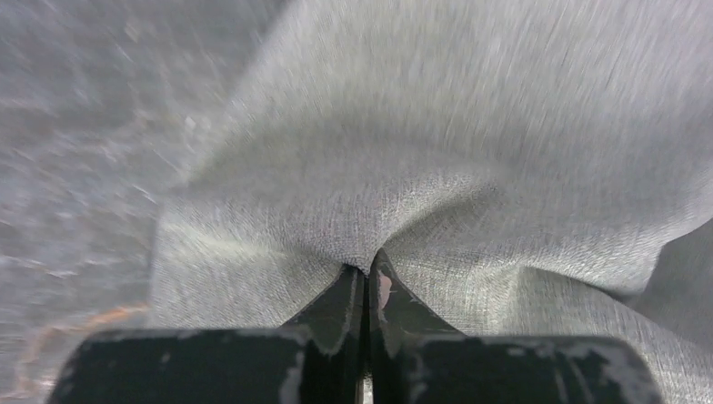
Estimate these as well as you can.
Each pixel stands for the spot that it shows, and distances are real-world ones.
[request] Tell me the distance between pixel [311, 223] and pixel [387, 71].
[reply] 81 millimeters
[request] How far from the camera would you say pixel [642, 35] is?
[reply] 198 millimeters
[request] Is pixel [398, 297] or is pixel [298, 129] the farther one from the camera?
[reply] pixel [298, 129]
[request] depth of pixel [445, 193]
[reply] 196 millimeters
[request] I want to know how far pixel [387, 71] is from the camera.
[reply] 189 millimeters
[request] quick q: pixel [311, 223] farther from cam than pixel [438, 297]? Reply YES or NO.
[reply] NO
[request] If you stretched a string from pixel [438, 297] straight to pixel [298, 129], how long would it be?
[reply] 112 millimeters
